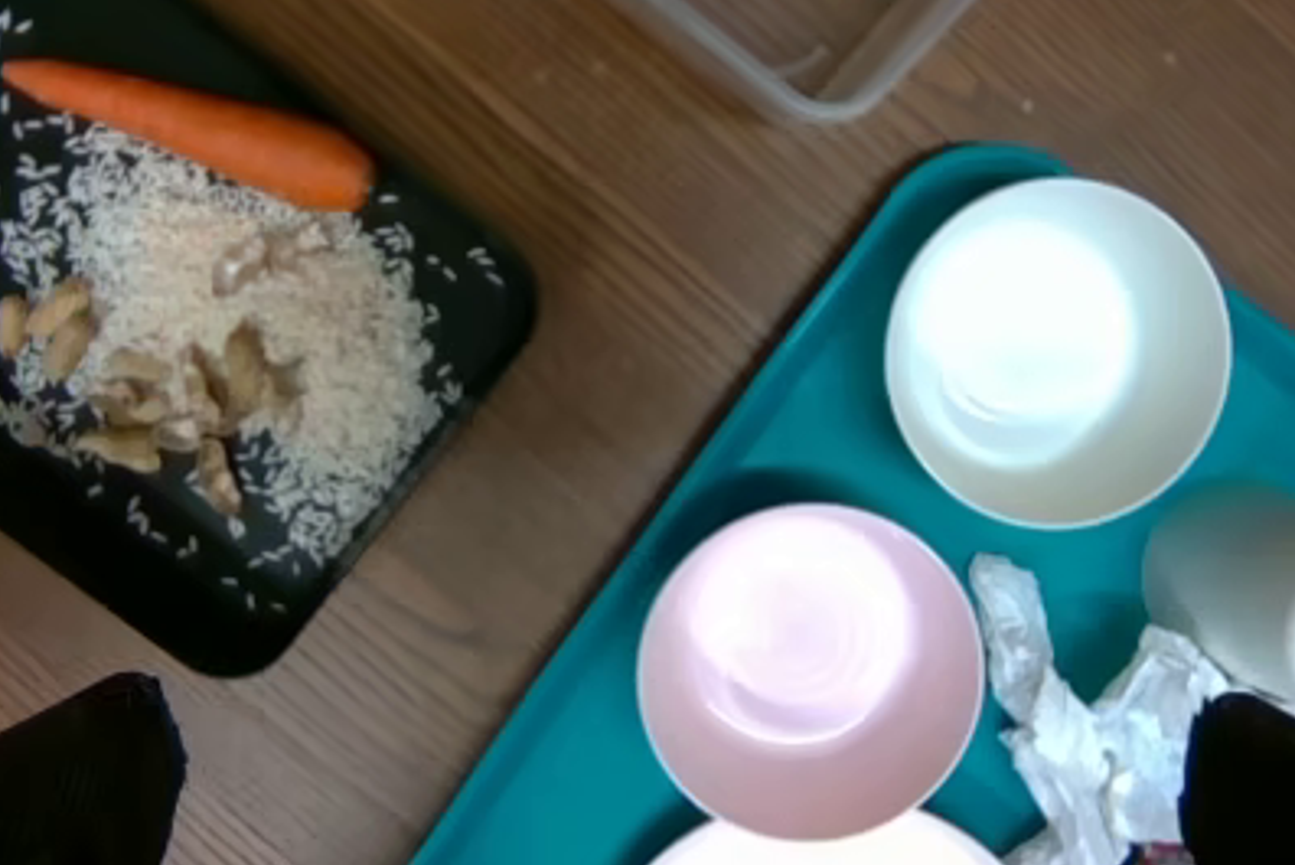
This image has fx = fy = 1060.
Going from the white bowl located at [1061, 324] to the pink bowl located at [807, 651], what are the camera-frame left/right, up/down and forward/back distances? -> Left: 0.094 m, down: 0.125 m, forward: 0.011 m.
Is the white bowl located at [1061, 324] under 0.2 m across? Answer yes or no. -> Yes.
